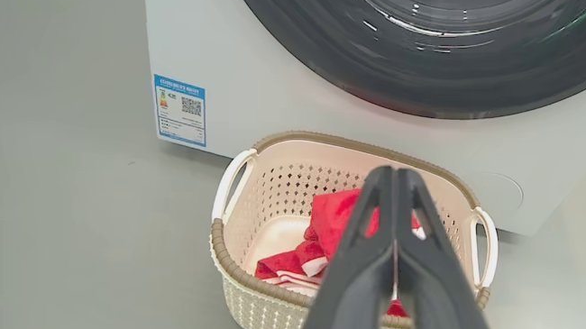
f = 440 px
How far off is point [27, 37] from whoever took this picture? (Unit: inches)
33.2 inches

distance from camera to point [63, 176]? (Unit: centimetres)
65.1 centimetres

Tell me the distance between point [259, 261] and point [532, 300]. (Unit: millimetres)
390 millimetres

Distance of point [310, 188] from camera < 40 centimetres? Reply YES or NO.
NO

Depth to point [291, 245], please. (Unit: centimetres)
59.7 centimetres

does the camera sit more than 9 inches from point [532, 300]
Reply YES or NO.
YES

